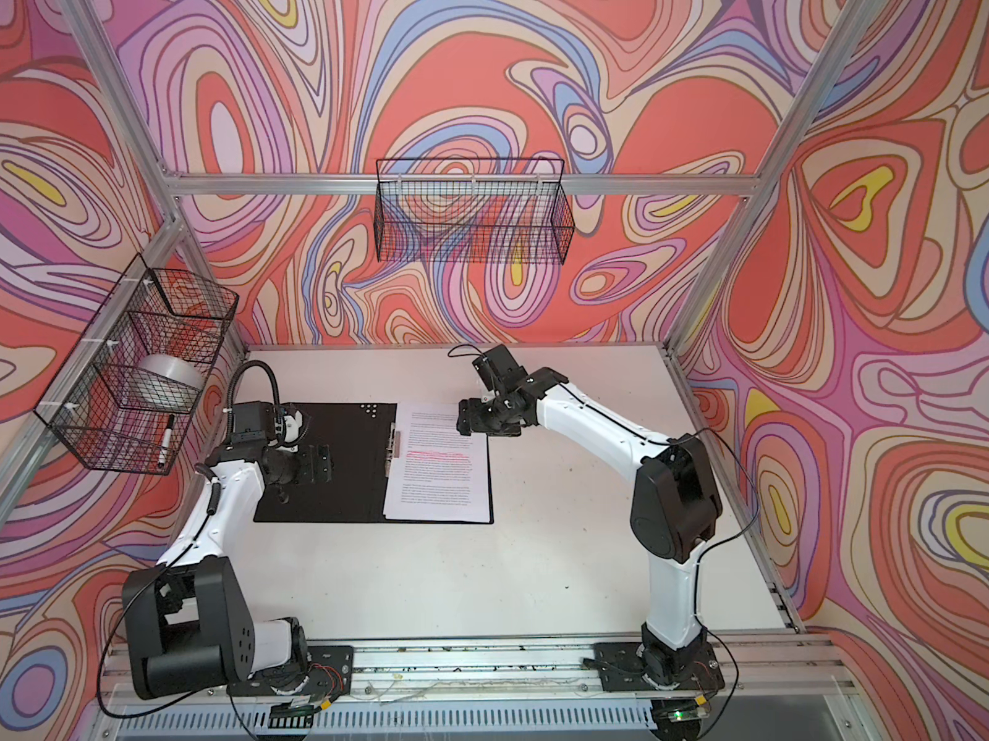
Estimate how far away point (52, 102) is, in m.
0.68
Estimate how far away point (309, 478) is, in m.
0.78
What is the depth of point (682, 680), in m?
0.69
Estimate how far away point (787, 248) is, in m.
0.87
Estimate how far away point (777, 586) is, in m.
0.88
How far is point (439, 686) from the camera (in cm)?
73.6
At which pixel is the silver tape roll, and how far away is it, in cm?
(172, 382), 71.3 cm
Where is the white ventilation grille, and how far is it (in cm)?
(622, 719), 71.0 cm
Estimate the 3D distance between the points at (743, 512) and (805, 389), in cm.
31.0
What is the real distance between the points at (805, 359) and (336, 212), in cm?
96.3
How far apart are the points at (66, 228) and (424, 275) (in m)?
0.69
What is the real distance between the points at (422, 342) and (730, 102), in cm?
83.4
